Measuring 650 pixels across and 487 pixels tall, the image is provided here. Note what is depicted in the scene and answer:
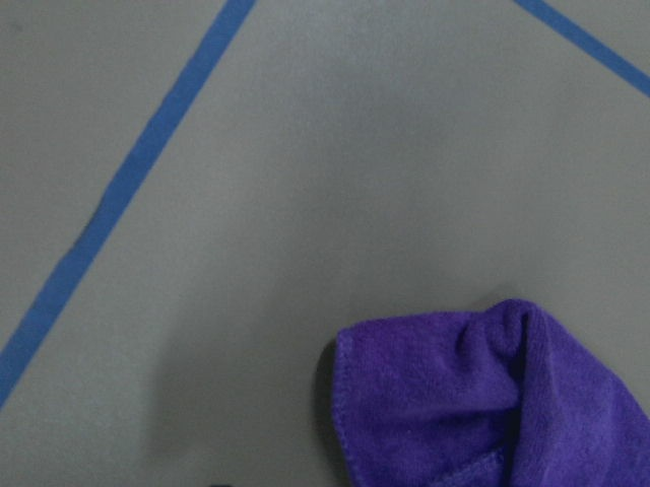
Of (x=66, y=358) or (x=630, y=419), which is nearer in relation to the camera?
(x=66, y=358)

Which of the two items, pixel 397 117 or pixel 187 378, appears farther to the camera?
pixel 397 117

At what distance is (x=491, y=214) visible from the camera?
0.699ft

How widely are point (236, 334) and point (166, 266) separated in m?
0.037

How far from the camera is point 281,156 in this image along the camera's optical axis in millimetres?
192

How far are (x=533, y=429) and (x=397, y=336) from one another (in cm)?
6.2

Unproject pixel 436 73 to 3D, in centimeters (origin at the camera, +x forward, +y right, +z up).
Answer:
(21.2, 5.0, 7.6)

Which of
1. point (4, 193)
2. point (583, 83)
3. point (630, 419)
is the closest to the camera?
point (4, 193)

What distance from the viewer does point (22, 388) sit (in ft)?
0.538

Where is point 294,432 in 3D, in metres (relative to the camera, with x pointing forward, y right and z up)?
(0.185, -0.013, -0.075)

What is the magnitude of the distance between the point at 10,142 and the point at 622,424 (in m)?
0.271

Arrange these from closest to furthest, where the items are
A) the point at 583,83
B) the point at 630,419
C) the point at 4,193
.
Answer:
the point at 4,193 → the point at 630,419 → the point at 583,83

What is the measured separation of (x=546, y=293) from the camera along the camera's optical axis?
0.711ft

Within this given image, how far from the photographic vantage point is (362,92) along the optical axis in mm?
203

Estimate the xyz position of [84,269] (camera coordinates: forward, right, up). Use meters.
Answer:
(0.172, -0.088, -0.010)

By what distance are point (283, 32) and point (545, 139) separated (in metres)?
0.131

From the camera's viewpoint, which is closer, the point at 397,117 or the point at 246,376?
the point at 246,376

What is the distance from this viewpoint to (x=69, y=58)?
177mm

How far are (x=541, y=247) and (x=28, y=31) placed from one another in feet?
0.754

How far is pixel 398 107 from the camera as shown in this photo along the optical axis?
0.206 meters

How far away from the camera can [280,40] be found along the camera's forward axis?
197 mm

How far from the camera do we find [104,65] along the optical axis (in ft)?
0.588

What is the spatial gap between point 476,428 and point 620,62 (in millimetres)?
194
